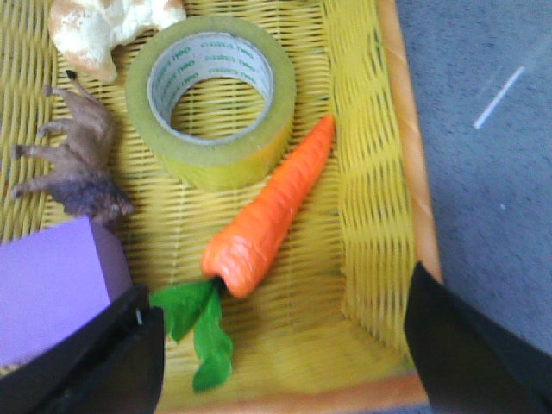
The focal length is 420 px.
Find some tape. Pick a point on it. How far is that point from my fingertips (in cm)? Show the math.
Where the fingertips would meet: pixel (284, 313), depth ~ 11.7 cm
Tape: pixel (198, 49), depth ~ 29.7 cm
Ahead = object depth - fingertip depth = 29.7 - 11.7 = 18.0 cm
Right of the fingertips ~ -5.5 cm
Down from the fingertips ~ -13.4 cm
Straight-line distance = sqrt(ahead**2 + right**2 + down**2) = sqrt(18.0**2 + (-5.5)**2 + (-13.4)**2) = 23.1 cm
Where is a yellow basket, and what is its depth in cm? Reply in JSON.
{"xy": [316, 334], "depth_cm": 26.3}
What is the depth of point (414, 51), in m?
0.350
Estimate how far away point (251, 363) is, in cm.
24.2
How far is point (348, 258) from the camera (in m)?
0.284
